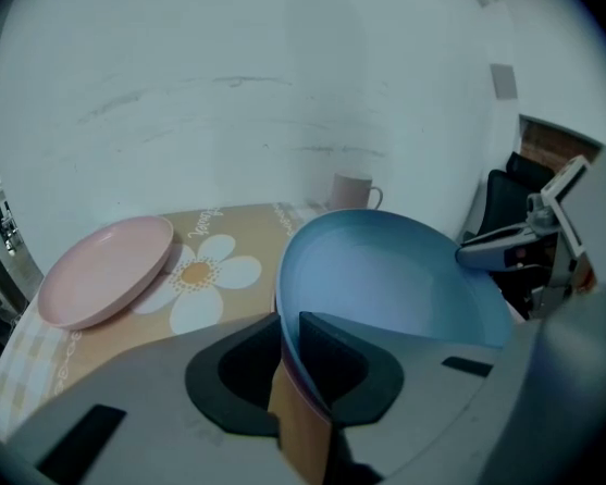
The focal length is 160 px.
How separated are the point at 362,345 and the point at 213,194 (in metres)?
0.398

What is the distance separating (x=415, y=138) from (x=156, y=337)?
751mm

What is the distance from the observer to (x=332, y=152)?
0.385 meters

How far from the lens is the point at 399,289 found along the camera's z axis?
6.82 inches

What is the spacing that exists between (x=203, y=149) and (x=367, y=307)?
0.404 metres

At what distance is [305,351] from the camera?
93mm

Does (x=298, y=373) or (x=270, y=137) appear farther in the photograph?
(x=270, y=137)

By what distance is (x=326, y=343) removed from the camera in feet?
0.247

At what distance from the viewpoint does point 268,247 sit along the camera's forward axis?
25.1 cm

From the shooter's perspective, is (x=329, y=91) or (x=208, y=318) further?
(x=329, y=91)

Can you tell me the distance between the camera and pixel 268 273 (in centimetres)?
20.7

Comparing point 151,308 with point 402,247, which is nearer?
point 151,308

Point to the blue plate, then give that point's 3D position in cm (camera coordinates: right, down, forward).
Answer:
(395, 280), at (11.1, 4.5, 18.3)

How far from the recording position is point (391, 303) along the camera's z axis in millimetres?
161

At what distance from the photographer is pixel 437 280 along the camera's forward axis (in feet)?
0.604

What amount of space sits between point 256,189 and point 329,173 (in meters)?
0.195

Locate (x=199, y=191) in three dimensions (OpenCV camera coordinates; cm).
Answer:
(-24.0, -11.8, 32.9)

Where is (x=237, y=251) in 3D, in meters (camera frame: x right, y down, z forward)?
(-0.098, 0.015, 0.235)
